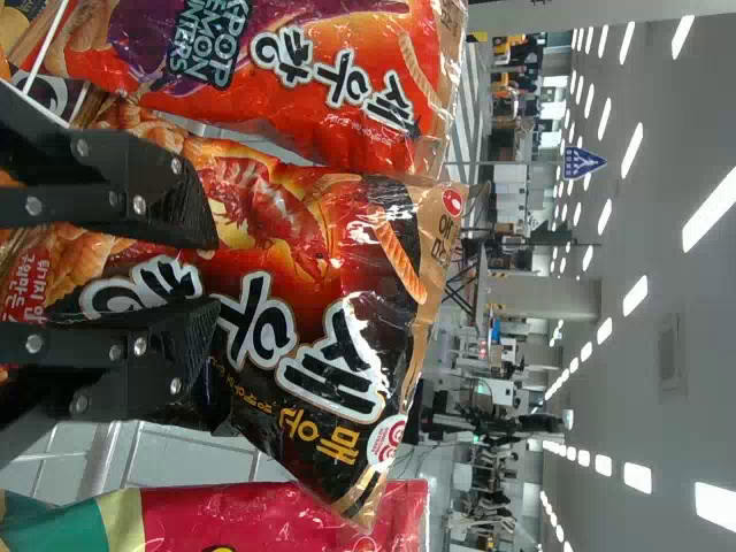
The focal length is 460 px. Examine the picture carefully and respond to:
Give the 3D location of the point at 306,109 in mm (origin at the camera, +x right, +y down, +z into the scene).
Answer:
(-35, -86, 236)

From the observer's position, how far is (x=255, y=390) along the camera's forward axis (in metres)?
0.156

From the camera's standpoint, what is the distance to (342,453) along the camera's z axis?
0.511 feet

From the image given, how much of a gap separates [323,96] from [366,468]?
0.593 ft

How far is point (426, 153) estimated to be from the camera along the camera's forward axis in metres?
0.259

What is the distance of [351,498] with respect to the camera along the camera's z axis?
15.8 cm

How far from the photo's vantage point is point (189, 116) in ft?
0.781

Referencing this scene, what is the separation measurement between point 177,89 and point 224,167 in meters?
0.070

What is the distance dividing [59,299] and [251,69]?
14.1 centimetres

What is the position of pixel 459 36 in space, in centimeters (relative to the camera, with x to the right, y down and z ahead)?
(5.4, -15.0, 28.4)

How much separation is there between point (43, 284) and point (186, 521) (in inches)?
4.20

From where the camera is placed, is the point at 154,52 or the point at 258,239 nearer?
the point at 258,239

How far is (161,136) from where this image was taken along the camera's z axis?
0.696 feet

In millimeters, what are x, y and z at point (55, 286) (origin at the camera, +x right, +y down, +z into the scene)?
(-113, 5, 159)

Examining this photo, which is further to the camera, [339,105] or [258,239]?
[339,105]

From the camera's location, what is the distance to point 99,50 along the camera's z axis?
0.710 feet

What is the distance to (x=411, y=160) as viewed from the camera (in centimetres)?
25.1

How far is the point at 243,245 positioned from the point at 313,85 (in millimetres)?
107

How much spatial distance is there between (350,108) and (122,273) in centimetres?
14.0

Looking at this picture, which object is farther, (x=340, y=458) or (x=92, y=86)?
(x=92, y=86)

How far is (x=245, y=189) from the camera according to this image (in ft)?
0.610
